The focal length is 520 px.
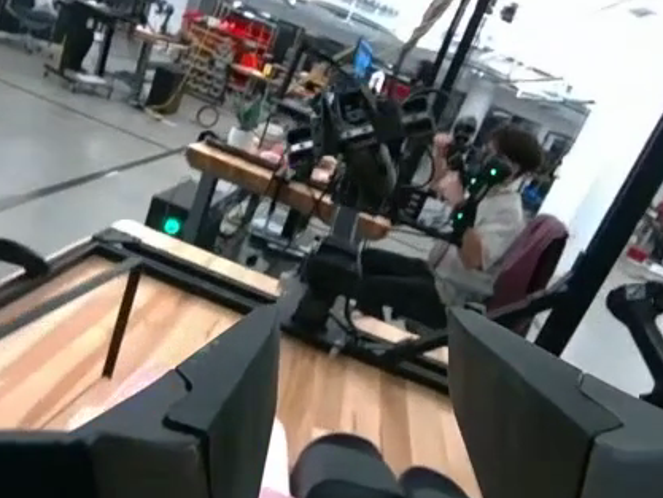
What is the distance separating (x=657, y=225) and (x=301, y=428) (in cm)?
487.1

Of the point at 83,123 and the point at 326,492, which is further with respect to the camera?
the point at 83,123

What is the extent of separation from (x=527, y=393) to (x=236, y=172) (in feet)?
6.02

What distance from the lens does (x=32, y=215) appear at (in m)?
2.77

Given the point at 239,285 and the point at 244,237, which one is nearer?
the point at 239,285

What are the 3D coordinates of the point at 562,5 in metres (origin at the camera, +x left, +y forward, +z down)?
(-2.011, 4.460, -2.123)

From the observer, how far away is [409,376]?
2.791ft

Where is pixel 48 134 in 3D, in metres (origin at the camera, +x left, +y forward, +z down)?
(2.306, 4.126, -0.933)

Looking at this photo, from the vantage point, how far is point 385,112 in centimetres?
67.2

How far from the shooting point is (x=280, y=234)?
3104 millimetres

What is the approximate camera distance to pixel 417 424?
736 millimetres

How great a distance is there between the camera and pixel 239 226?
2.81 meters

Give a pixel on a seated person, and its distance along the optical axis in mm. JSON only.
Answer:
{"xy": [496, 215], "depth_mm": 2224}

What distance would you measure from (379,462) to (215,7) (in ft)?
18.32

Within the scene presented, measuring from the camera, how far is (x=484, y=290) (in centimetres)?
220.4

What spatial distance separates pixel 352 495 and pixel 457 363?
0.36m

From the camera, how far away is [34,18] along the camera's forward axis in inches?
208.34

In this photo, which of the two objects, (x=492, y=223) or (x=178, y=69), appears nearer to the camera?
(x=492, y=223)
